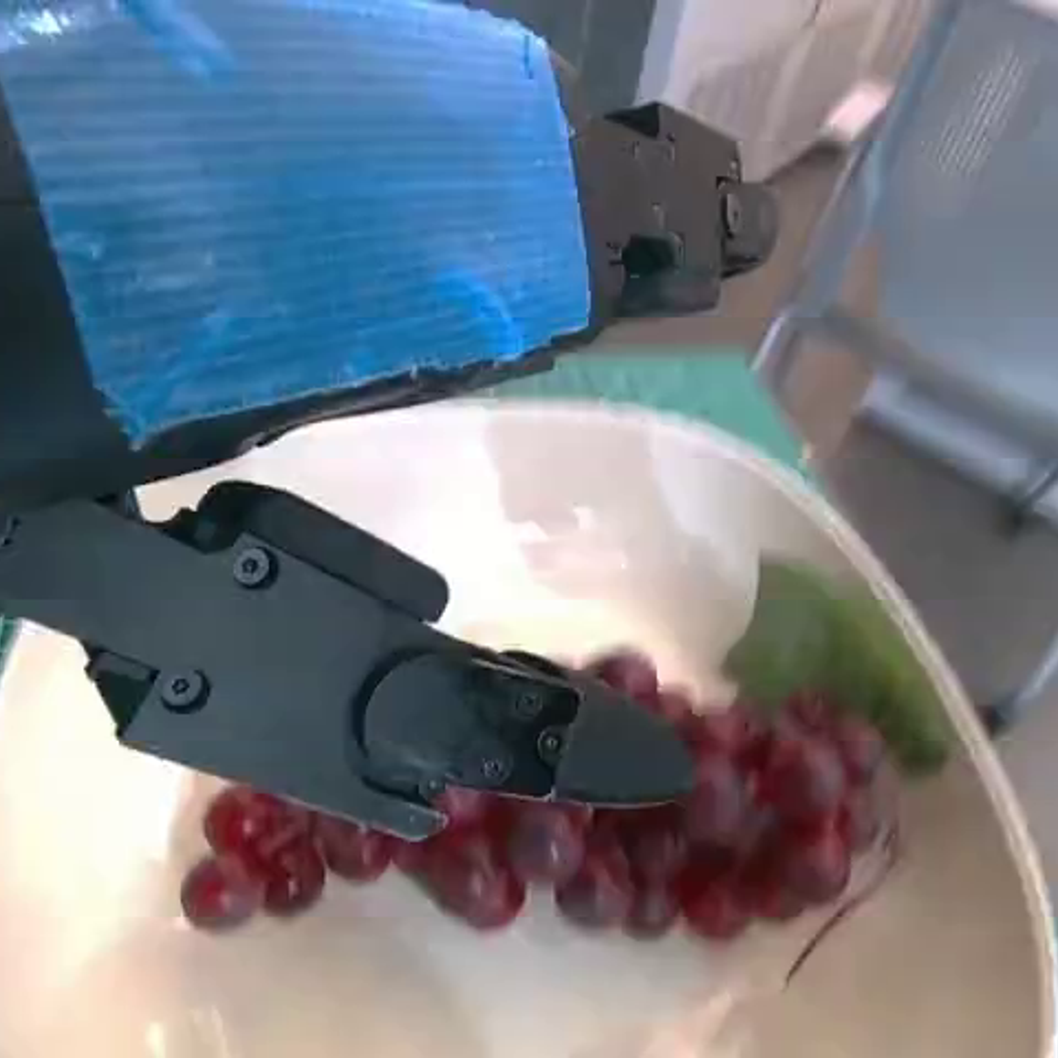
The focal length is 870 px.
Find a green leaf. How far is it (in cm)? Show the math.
Location: (816, 638)
Edges: (750, 621), (940, 703)
Size in pixels = √((940 - 750)² + (703 - 621)²) = 207 px
Physical size ≈ 6.6 cm
Depth = focal length × physical size / size in pixels = 870 × 6.6 / 207 = 27.7 cm
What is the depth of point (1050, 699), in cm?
144.0
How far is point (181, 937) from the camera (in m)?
0.20
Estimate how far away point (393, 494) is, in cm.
29.4
